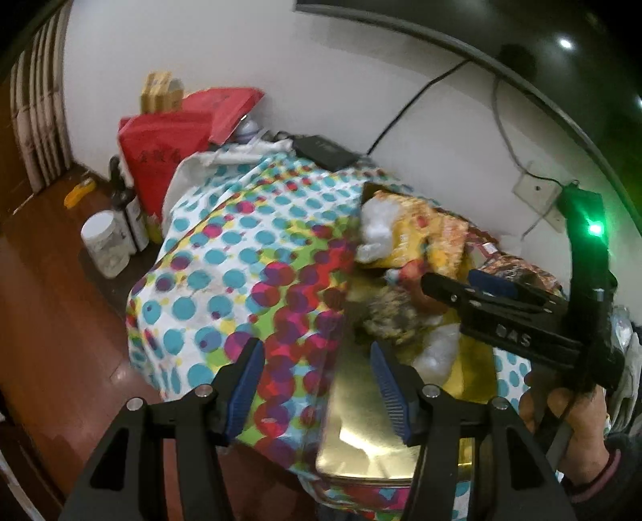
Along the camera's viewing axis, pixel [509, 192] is 14.5 inches out.
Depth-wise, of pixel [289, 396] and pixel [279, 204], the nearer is pixel [289, 396].
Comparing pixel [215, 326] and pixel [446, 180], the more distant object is pixel [446, 180].
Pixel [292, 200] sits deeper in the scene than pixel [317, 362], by 5.4 inches.
